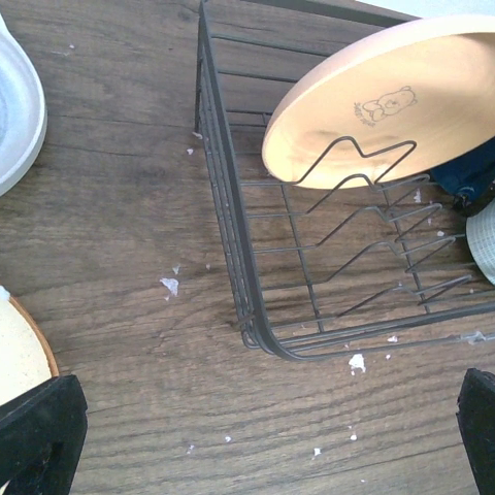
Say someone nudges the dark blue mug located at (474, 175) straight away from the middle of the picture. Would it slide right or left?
right

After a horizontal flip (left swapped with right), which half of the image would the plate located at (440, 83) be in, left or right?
left

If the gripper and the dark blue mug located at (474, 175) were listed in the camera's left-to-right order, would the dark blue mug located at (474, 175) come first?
no

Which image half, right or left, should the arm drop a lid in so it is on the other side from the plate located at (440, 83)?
left

